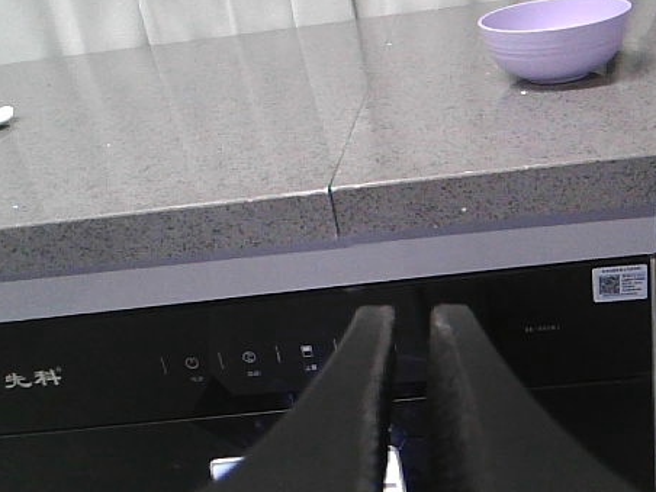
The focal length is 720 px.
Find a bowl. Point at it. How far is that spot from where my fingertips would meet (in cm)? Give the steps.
Where the fingertips would meet: pixel (413, 358), depth ≈ 12.0 cm
Bowl: pixel (546, 41), depth ≈ 59.2 cm
Ahead = object depth − fingertip depth = 59.2 − 12.0 = 47.2 cm
Right of the fingertips ≈ 10.9 cm
Down from the fingertips ≈ -14.3 cm
Total distance = √(ahead² + right² + down²) = √(47.2² + 10.9² + (-14.3)²) = 50.5 cm
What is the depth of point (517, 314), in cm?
55.3
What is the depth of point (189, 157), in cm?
60.5
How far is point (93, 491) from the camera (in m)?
0.645
